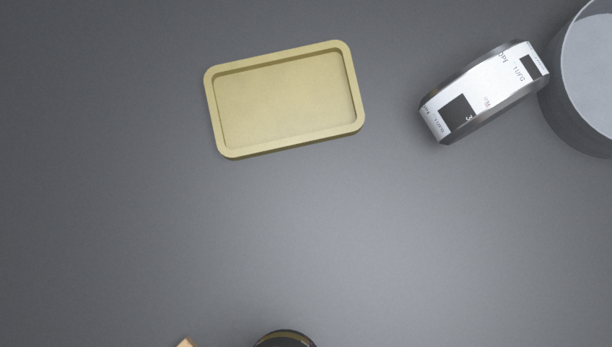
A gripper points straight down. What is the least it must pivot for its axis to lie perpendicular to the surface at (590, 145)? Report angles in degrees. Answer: 89
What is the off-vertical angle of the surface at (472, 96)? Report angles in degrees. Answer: 66
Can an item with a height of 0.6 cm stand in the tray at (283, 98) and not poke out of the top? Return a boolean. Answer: true
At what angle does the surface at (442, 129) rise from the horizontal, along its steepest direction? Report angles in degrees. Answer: 71
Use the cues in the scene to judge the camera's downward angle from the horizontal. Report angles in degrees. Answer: 83
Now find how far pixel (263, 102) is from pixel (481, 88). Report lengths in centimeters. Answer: 16.1
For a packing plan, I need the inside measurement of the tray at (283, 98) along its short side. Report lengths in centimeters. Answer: 5.7
